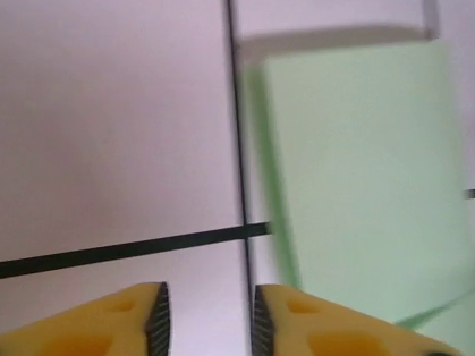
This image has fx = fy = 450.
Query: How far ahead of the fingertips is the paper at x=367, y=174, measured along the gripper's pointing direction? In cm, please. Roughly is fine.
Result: Estimated 7 cm.
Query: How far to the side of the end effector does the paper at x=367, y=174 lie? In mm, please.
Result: Estimate: 58 mm to the right.
